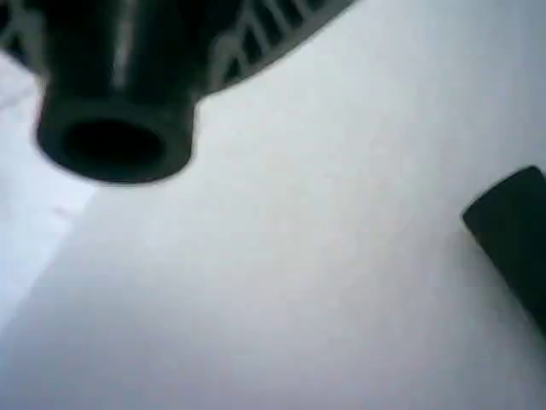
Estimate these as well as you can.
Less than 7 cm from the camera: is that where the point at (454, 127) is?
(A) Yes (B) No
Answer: B
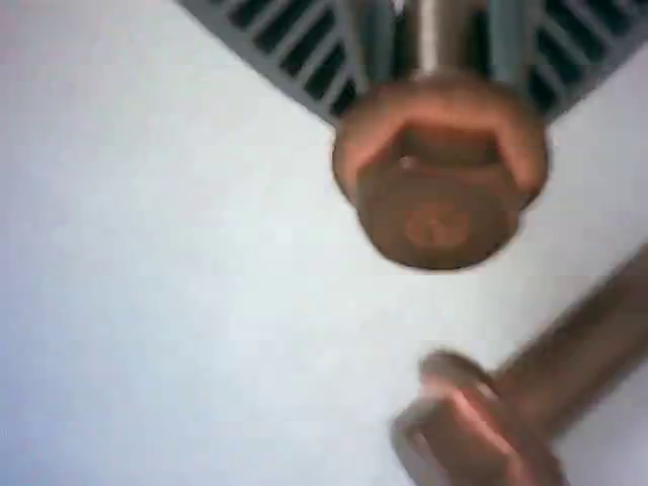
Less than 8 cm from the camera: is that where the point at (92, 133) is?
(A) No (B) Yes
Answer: A
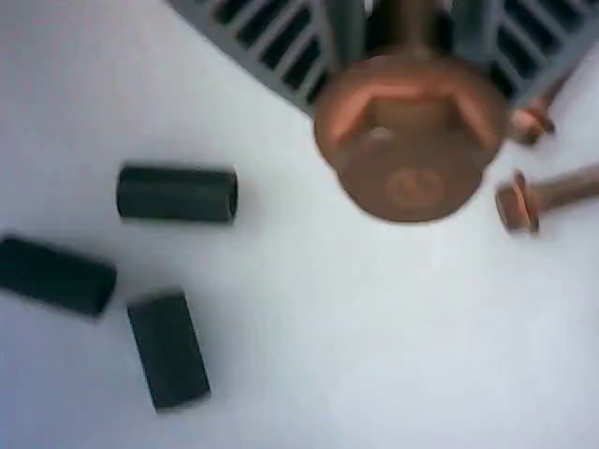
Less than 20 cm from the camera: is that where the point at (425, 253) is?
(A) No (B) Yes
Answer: A
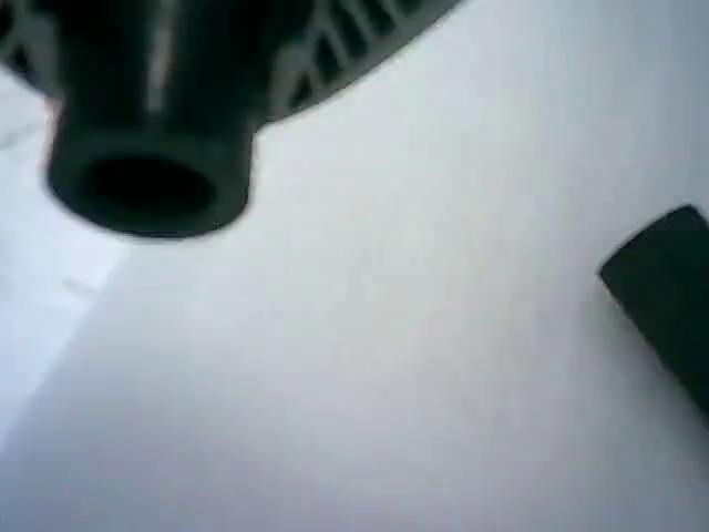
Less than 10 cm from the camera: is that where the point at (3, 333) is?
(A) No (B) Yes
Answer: A
